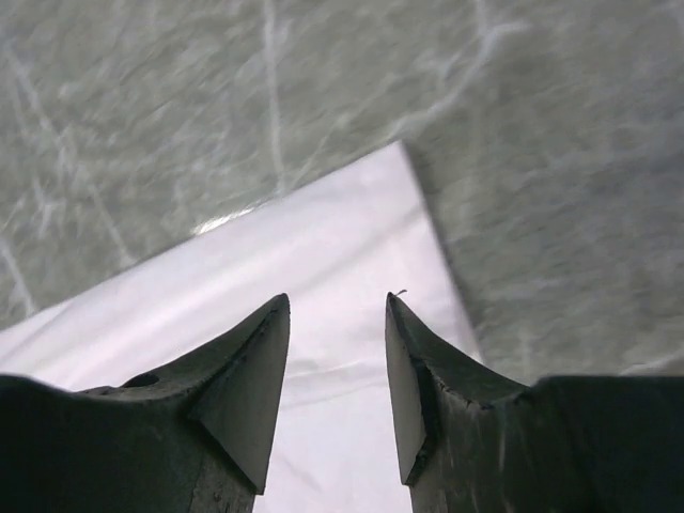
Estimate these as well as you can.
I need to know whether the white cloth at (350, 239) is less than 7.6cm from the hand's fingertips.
no
